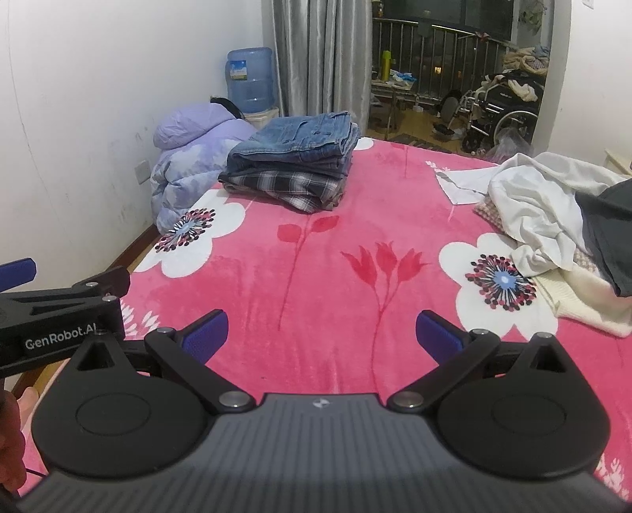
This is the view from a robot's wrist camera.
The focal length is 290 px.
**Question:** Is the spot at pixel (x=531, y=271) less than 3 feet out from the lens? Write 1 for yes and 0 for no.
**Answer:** 1

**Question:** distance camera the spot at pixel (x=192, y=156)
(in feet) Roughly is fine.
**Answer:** 3 feet

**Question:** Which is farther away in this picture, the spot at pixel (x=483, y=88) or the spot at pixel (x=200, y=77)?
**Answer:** The spot at pixel (x=483, y=88)

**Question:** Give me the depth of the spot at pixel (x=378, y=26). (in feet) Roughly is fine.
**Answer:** 8 feet

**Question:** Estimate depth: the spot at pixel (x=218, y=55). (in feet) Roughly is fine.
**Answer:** 4 feet

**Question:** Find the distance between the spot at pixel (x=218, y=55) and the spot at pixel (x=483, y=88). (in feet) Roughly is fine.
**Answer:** 6 feet

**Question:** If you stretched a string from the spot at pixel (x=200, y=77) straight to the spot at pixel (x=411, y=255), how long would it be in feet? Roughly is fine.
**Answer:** 4 feet

